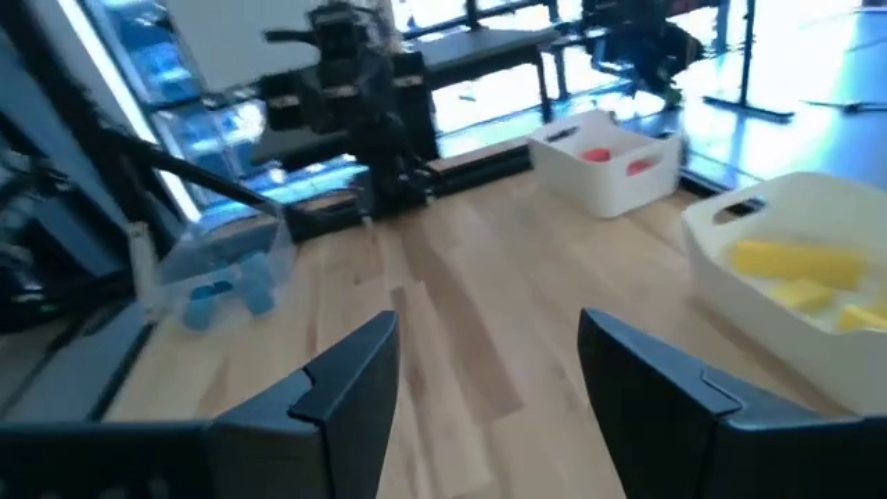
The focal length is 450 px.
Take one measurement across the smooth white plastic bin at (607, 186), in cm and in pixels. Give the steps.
True size ≈ 20.6 cm
Edge pixels: (530, 143), (675, 185)
Size in the image = √((675 - 530)² + (185 - 143)²) = 151 px
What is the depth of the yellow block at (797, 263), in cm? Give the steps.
True size ≈ 3.1 cm
Edge pixels: (795, 279), (800, 244)
Size in the image = √((800 - 795)² + (279 - 244)²) = 35 px
Distance = focal length × true size / size in the image = 450 × 3.1 / 35 = 39.9 cm
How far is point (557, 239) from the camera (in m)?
0.567
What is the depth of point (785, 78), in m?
3.189
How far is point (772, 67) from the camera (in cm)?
337.7
